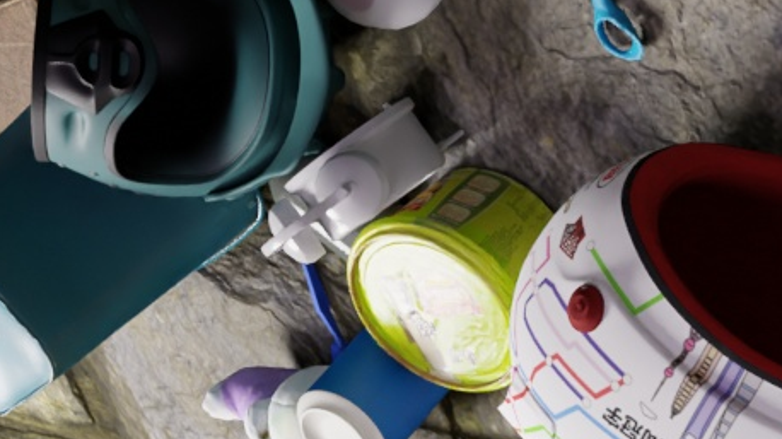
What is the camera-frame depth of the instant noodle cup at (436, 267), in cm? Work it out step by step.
Edges: (481, 167), (425, 379)
Real size parallel to the image plane ≈ 15.3 cm
Size in the image = √((481 − 425)² + (379 − 167)²) = 219 px
Focal length ≈ 1570 px
Distance = focal length × real size / size in the image = 1570 × 15.3 / 219 = 109.7 cm
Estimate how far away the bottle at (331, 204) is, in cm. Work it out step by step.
Edges: (262, 254), (376, 164)
Real size parallel to the image plane ≈ 10.8 cm
Size in the image = √((376 − 262)² + (254 − 164)²) = 145 px
Distance = focal length × real size / size in the image = 1570 × 10.8 / 145 = 116.9 cm
